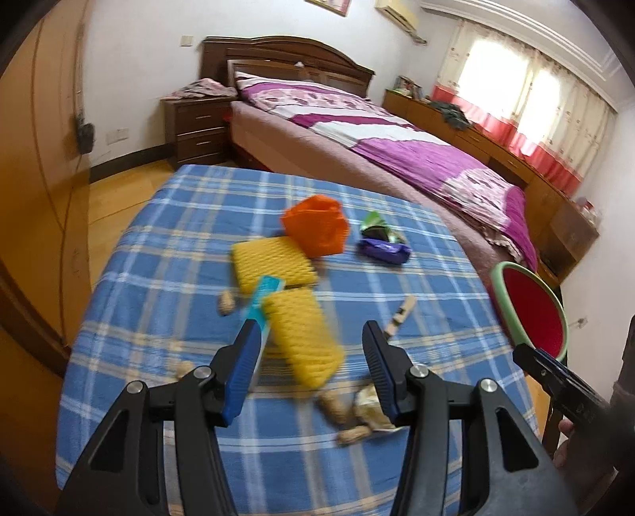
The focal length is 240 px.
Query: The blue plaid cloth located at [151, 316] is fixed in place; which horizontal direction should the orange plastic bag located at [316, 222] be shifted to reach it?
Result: left
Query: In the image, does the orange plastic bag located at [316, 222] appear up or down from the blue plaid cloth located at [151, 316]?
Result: up
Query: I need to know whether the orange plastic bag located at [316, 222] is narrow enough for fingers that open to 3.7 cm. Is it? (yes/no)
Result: no
